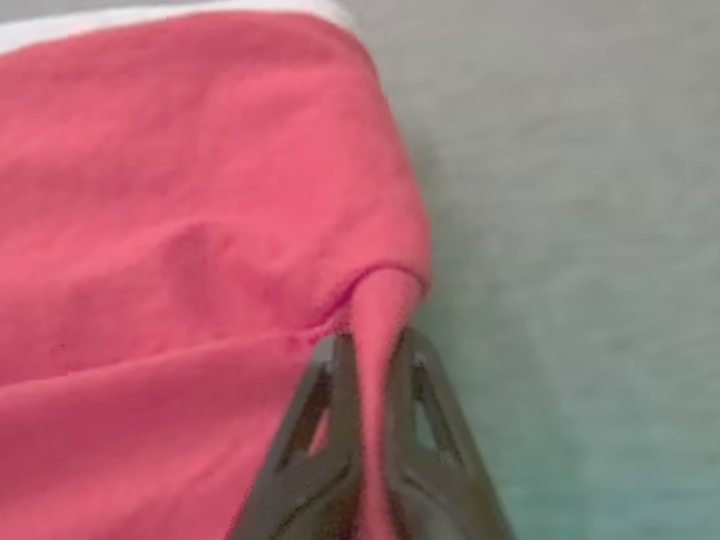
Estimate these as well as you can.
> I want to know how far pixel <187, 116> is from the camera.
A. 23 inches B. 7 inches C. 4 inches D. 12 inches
B
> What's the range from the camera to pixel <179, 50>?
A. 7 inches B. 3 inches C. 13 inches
A
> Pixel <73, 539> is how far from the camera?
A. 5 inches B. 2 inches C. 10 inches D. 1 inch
A
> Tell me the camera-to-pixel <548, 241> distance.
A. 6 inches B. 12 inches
A
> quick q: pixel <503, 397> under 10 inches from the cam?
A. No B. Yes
B
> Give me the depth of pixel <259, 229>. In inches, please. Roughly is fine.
6 inches
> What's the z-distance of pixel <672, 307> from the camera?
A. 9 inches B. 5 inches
B
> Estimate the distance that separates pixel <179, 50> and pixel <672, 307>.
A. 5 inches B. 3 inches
A
